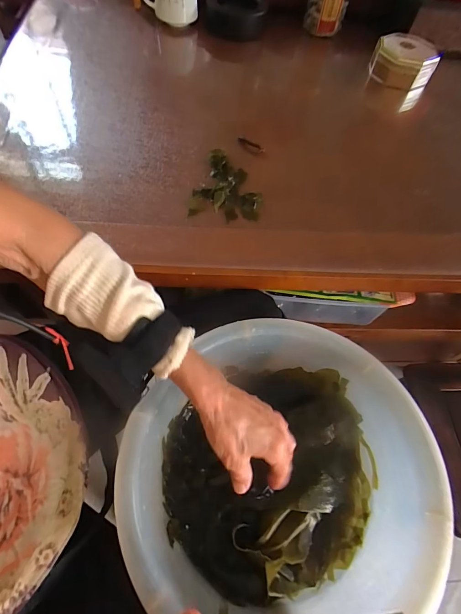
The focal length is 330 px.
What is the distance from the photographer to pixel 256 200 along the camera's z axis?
0.489 meters

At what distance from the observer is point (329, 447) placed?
42.6 cm

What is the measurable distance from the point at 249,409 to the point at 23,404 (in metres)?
0.222

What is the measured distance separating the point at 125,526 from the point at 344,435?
27.2cm

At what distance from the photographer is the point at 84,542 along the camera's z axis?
14.52 inches

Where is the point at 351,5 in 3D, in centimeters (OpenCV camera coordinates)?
(30.4, -75.7, 83.6)

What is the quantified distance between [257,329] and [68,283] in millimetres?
221

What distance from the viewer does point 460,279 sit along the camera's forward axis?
45.8cm

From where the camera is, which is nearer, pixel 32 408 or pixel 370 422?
pixel 32 408

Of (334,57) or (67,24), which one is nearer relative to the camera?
(67,24)

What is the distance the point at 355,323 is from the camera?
0.636m

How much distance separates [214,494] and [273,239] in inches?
12.88

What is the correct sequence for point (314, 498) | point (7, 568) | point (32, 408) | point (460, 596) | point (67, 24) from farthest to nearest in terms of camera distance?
point (67, 24)
point (460, 596)
point (314, 498)
point (32, 408)
point (7, 568)

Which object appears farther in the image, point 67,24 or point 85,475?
point 67,24

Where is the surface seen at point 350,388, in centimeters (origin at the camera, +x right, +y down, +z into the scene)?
(15.4, 10.4, 42.8)

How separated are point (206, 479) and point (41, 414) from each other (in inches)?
7.87

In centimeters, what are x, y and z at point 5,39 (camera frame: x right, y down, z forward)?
(-103.2, -122.5, 152.9)

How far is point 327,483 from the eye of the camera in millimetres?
407

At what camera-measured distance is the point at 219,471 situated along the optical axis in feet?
1.323

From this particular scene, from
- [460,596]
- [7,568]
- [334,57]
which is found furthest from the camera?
[334,57]

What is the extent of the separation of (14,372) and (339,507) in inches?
15.60

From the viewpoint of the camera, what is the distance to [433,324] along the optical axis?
2.128 ft

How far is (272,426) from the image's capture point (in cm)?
31.1
